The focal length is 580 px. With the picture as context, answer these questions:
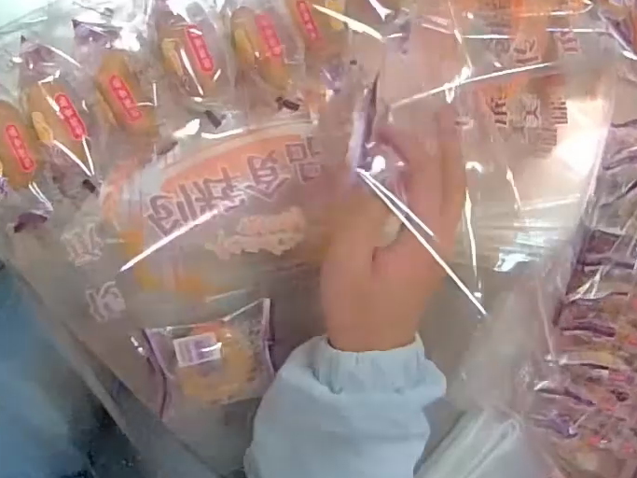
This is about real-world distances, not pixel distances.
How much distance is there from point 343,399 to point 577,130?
1.154ft

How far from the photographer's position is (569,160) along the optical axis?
1.635ft

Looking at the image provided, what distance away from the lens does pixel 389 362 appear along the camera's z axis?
328mm

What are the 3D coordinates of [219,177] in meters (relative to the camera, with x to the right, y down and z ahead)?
(-0.065, -0.040, 0.372)

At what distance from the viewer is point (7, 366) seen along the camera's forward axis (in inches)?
15.55

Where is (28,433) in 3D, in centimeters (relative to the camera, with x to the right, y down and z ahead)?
(-21.8, 15.9, 39.1)

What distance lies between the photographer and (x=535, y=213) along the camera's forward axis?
487 mm

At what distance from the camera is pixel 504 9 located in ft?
1.426

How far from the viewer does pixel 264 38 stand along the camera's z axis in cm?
30.9

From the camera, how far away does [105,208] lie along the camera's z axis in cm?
34.2

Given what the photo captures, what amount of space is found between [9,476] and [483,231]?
42.6 cm

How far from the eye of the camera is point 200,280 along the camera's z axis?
37.5 cm

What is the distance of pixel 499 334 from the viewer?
0.496 metres

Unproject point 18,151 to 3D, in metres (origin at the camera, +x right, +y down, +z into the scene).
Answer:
(-0.155, -0.045, 0.268)
